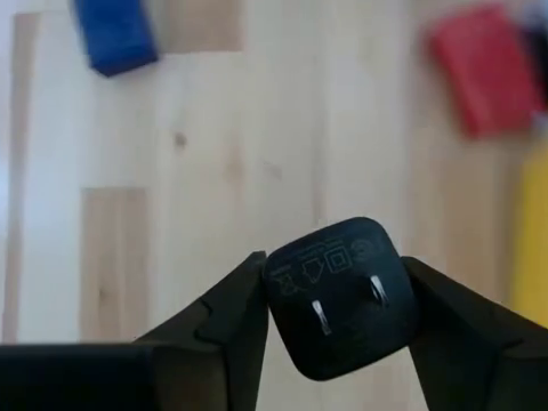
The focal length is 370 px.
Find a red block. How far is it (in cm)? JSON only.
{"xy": [476, 41], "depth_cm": 17.7}
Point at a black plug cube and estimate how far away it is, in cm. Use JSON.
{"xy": [344, 309], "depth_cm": 8.4}
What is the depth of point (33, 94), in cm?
20.8
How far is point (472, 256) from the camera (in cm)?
18.9
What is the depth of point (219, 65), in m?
0.202
